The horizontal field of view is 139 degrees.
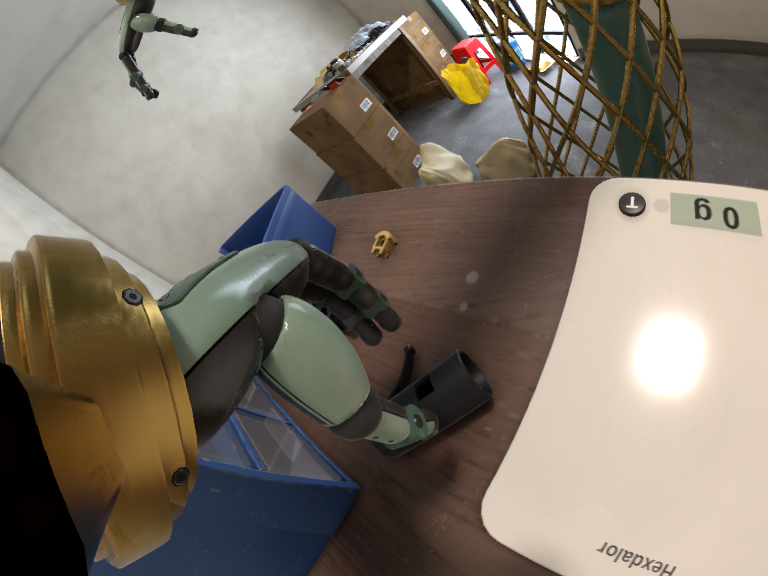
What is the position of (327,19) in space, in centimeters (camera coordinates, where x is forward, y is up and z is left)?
(224.7, 258.3, 54.4)

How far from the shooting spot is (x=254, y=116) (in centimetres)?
208.6

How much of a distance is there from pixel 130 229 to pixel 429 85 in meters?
2.434

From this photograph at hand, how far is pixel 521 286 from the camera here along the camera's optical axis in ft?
0.635

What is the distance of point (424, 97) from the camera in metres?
2.332

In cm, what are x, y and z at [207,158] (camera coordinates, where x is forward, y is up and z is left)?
(193.0, 94.4, 128.6)

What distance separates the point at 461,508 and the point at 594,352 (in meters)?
0.111

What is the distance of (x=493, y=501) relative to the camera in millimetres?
123

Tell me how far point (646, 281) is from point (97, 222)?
2.509 meters

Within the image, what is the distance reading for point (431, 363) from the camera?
21.2 cm

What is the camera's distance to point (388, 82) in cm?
232.1

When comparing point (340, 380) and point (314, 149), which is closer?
point (340, 380)

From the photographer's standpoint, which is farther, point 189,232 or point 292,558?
point 189,232

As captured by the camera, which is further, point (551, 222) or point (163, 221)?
point (163, 221)

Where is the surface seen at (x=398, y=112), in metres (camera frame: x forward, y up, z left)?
(2.537, 1.570, -0.130)

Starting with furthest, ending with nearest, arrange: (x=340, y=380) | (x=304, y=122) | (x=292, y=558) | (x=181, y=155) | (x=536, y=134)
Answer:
(x=181, y=155) > (x=304, y=122) > (x=536, y=134) > (x=292, y=558) > (x=340, y=380)

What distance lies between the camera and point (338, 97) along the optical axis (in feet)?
4.700

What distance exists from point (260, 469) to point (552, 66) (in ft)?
7.943

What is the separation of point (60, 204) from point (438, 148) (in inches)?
95.93

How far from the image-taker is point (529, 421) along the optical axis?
0.134 m

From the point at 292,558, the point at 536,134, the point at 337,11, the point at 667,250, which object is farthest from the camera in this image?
the point at 337,11

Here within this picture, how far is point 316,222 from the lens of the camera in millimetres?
370

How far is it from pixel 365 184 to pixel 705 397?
2029 millimetres
